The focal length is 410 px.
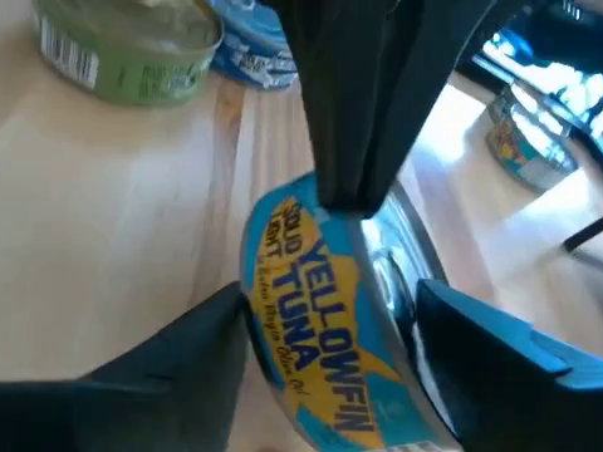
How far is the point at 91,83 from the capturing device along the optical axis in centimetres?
18.1

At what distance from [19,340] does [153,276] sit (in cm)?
4.6

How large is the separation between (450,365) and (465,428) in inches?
0.48

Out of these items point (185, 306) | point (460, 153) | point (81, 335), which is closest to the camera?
point (81, 335)

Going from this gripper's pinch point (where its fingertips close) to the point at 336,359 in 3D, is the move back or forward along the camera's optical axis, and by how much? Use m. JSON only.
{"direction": "back", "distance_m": 0.029}

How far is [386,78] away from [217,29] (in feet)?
0.513

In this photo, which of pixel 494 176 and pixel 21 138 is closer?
pixel 21 138

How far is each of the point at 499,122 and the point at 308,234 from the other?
1.248 feet

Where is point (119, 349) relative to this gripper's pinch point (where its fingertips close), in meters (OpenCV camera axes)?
(-0.069, 0.021, 0.022)

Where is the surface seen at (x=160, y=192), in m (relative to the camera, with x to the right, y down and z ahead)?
(-0.061, -0.014, 0.176)

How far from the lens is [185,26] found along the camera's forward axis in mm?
198

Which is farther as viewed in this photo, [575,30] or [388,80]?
[575,30]

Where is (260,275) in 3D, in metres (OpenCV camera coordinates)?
(-0.009, 0.011, 0.092)

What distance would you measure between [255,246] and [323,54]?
4.5 centimetres

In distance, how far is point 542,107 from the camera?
46.4 centimetres

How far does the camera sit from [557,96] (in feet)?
1.977

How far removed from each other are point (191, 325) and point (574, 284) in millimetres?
334

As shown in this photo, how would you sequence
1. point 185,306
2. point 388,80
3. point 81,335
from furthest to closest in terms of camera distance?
point 185,306 → point 81,335 → point 388,80

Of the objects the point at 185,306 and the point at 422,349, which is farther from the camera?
the point at 185,306

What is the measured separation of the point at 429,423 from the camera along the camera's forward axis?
0.079m

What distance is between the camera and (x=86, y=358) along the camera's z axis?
0.125m

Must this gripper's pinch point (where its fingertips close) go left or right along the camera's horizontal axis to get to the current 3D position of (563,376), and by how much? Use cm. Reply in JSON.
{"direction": "right", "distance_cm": 2.8}

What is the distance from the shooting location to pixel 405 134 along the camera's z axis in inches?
3.33

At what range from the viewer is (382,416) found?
0.079 m

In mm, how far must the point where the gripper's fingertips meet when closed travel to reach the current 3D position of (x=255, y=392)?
59

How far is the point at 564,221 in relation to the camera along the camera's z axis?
38.3 centimetres

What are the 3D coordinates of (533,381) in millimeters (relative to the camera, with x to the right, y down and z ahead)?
(35, 24, 62)
